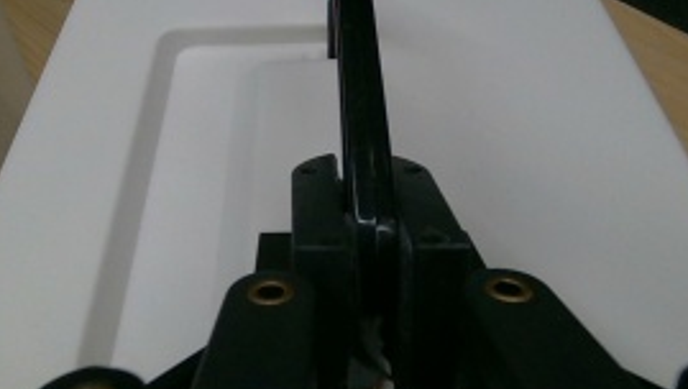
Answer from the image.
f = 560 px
point (523,234) or point (356,67) in front ... Point (356,67).
point (93,385) vs point (372,244) farther ... Point (372,244).
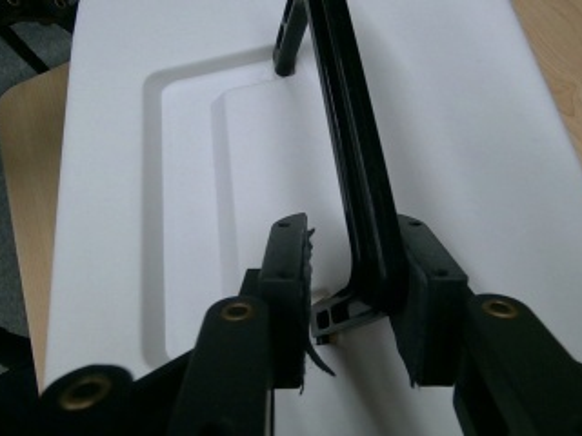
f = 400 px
point (8,269) or point (42,277) in front ... Point (42,277).
point (26,246) vs point (151,342) farther ... Point (26,246).
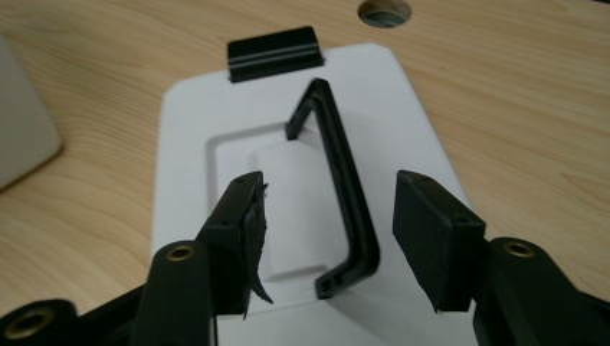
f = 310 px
point (189,163) or point (514,257) in front ... Point (514,257).
point (220,280) vs point (501,137) farther ... Point (501,137).
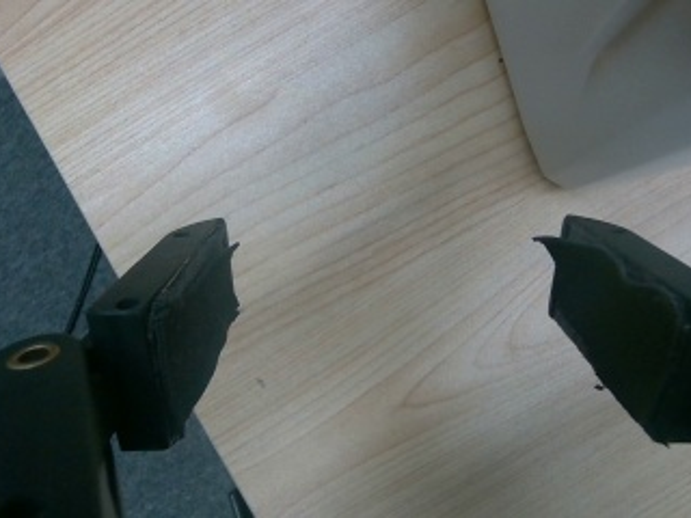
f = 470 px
point (646,154) vs point (322,409) farther ... Point (322,409).
